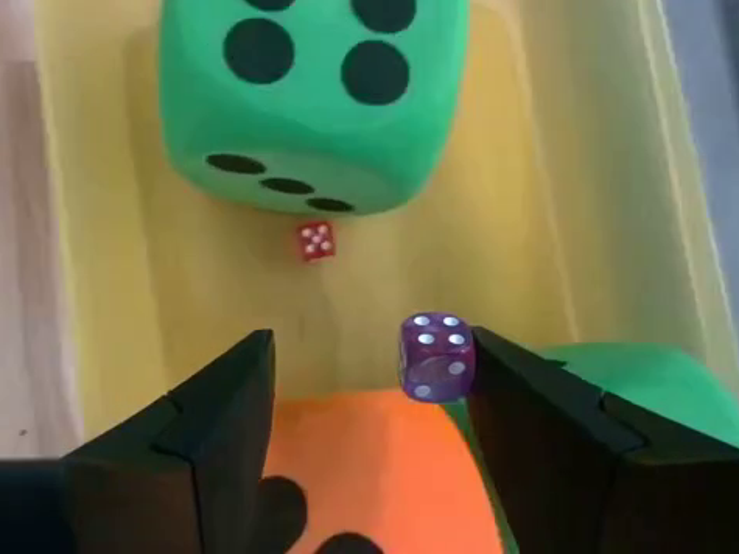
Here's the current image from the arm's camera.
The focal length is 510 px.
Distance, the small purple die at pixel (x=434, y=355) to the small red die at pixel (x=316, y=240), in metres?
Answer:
About 0.109m.
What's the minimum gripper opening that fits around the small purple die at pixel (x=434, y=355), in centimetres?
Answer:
Maybe 1.4cm.
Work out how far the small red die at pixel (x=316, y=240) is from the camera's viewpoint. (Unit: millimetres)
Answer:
The small red die at pixel (x=316, y=240) sits about 196mm away.
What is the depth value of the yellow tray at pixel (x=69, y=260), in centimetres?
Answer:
About 18.9cm from the camera.
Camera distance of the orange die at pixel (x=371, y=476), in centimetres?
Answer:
It's roughly 11.3cm from the lens.
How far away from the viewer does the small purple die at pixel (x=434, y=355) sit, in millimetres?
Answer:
94mm, roughly.
